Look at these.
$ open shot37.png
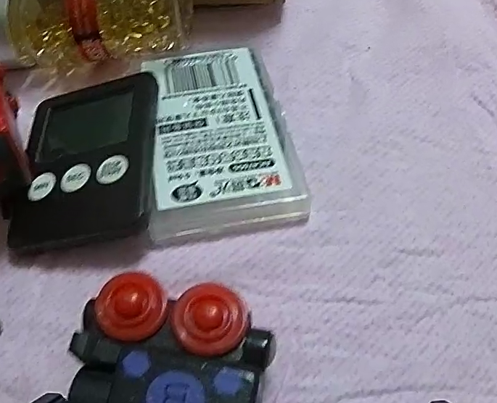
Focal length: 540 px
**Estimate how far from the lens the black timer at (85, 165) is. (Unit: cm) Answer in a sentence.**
The distance between the lens and the black timer at (85, 165) is 17.4 centimeters.

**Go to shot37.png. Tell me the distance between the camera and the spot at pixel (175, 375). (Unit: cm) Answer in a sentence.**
The estimated depth of the spot at pixel (175, 375) from the camera is 12.1 centimeters.

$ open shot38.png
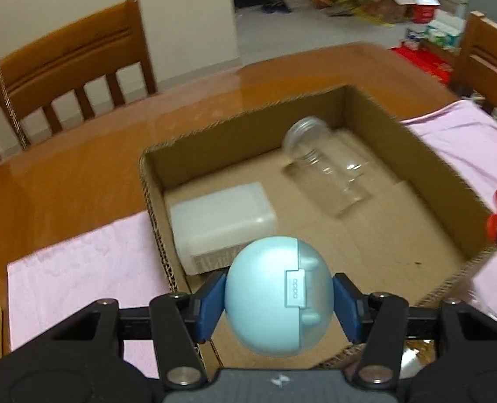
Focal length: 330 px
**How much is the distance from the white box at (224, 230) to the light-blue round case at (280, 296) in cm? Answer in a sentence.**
The distance of the white box at (224, 230) from the light-blue round case at (280, 296) is about 12.7 centimeters.

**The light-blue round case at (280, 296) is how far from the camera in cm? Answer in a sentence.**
The scene depth at the light-blue round case at (280, 296) is 12.6 centimeters.

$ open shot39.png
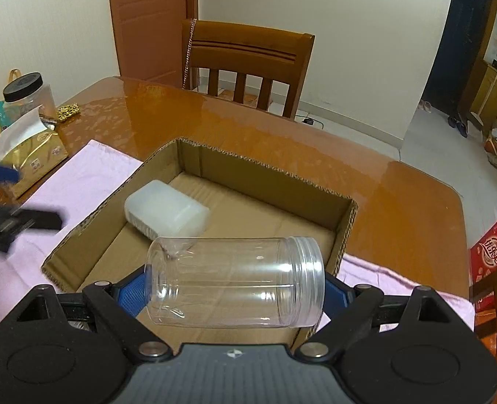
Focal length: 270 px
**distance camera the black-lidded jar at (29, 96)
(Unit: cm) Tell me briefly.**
The black-lidded jar at (29, 96) sits 36.1 centimeters from the camera.

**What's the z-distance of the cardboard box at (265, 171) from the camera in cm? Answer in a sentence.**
As far as I can tell, the cardboard box at (265, 171) is 33.0 centimeters from the camera.

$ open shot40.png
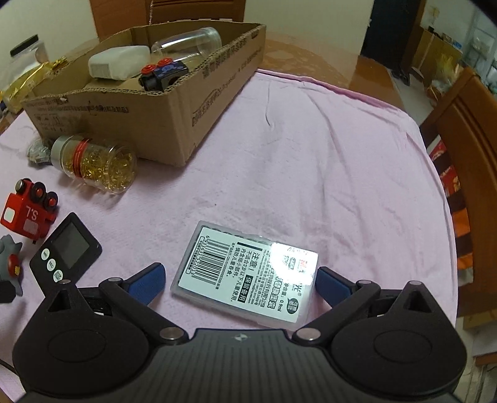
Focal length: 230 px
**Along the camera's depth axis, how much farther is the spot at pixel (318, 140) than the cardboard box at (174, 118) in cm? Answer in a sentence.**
The depth of the spot at pixel (318, 140) exceeds that of the cardboard box at (174, 118) by 7.3 centimeters.

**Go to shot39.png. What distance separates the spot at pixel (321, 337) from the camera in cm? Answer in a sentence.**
The distance between the lens and the spot at pixel (321, 337) is 6.2 centimeters.

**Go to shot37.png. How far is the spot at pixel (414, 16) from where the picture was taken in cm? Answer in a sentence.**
The range from the camera to the spot at pixel (414, 16) is 25.2 centimeters.

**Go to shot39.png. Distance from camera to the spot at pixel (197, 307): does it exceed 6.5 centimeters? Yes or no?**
Yes.

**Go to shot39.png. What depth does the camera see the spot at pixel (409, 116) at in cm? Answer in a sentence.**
The image puts the spot at pixel (409, 116) at a depth of 166.7 centimeters.

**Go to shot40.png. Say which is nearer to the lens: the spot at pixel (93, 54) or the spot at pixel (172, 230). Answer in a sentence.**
Of the spot at pixel (93, 54) and the spot at pixel (172, 230), the lower depth value goes to the spot at pixel (172, 230).

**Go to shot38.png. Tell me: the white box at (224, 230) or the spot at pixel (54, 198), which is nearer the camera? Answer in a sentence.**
Depth-wise, of the white box at (224, 230) and the spot at pixel (54, 198), the nearer is the white box at (224, 230).

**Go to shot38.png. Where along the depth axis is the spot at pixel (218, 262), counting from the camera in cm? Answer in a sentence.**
The camera is separated from the spot at pixel (218, 262) by 25.5 centimeters.

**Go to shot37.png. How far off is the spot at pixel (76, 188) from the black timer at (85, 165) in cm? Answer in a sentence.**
Going straight from the black timer at (85, 165) to the spot at pixel (76, 188) covers 0.9 centimeters.

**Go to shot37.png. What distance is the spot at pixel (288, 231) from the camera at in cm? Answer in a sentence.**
Along the camera's viewing axis, the spot at pixel (288, 231) is 17.8 centimeters out.

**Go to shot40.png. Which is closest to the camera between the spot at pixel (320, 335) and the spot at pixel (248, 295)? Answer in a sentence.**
Of the spot at pixel (320, 335) and the spot at pixel (248, 295), the camera is closer to the spot at pixel (320, 335).

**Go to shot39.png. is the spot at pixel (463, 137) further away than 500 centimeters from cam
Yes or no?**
No.

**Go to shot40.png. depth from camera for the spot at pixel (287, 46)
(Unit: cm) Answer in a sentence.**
From where the picture was taken, the spot at pixel (287, 46) is about 39.3 centimeters away.

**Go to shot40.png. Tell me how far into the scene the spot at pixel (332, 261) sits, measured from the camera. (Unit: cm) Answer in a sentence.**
As far as I can tell, the spot at pixel (332, 261) is 15.1 centimeters from the camera.

